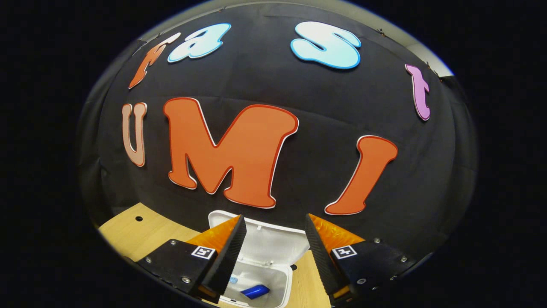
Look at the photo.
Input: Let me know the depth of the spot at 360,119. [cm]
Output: 25.5 cm
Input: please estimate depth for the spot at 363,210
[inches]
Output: 14.1 in
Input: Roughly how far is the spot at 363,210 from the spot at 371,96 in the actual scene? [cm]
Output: 39.2 cm
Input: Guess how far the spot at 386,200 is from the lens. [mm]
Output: 337 mm
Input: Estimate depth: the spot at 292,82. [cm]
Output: 23.7 cm
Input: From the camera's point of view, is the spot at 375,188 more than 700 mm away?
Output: No
